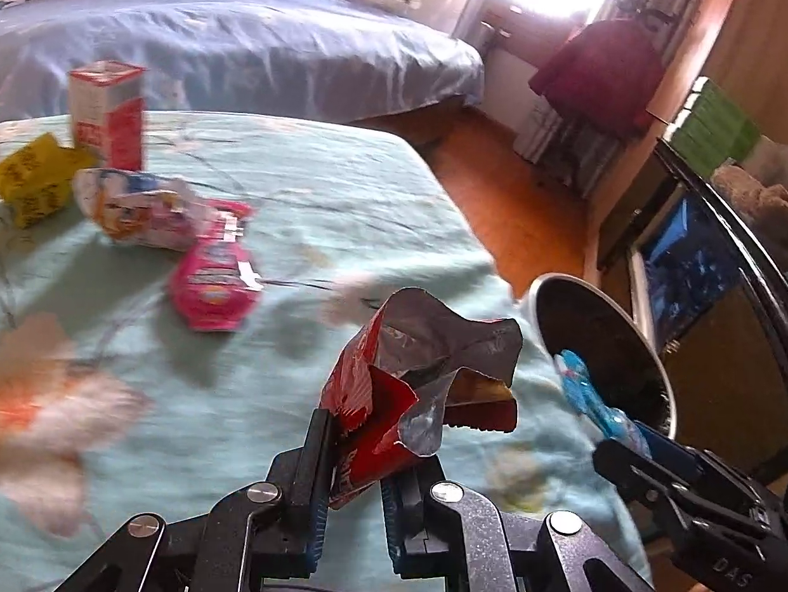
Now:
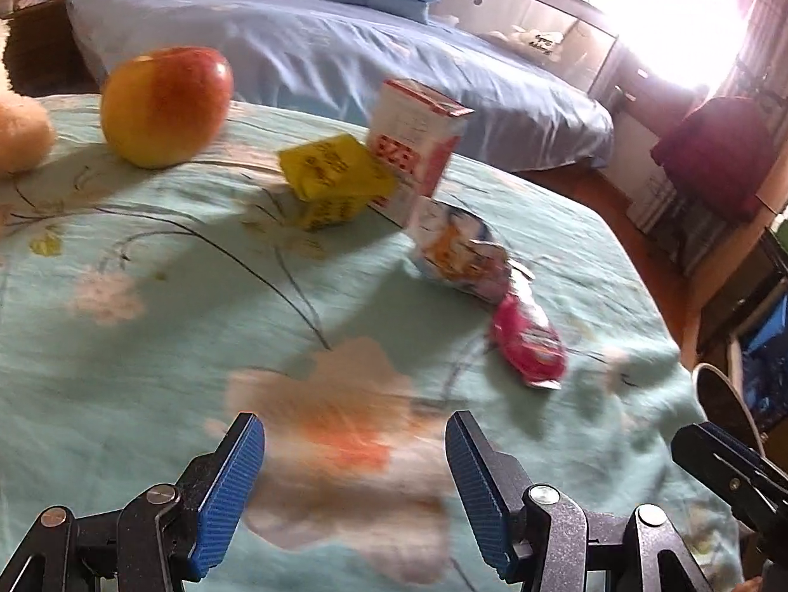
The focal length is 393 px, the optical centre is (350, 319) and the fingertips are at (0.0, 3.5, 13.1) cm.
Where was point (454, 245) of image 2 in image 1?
[103, 206]
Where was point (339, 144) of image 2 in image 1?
[38, 144]
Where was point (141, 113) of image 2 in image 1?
out of view
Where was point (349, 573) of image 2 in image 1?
[10, 520]
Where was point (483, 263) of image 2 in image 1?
[135, 215]
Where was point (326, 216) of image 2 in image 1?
[36, 211]
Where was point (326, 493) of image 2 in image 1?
out of view
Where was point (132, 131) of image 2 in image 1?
out of view
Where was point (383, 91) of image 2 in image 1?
[70, 82]
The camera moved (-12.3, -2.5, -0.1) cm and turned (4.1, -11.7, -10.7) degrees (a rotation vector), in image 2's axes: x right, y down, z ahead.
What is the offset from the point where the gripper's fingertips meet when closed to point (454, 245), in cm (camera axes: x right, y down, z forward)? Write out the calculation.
Same point in image 1: (103, 206)
Lens distortion: too large to triangulate
Depth ≈ 18.0 cm
Right of the camera ≈ 4.9 cm
Down from the camera ≈ -3.5 cm
From the fingertips = (right, down, depth) − fingertips = (4.9, -3.5, 18.0) − (0.0, 3.5, 13.1) = (4.9, -7.0, 4.9) cm
Between the fingers? no
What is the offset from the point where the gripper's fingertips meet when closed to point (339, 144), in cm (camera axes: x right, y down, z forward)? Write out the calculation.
Same point in image 1: (38, 144)
Lens distortion: too large to triangulate
Depth ≈ 20.2 cm
Right of the camera ≈ -0.6 cm
Down from the camera ≈ -9.7 cm
From the fingertips = (right, down, depth) − fingertips = (-0.6, -9.7, 20.2) − (0.0, 3.5, 13.1) = (-0.6, -13.2, 7.1) cm
Between the fingers? no
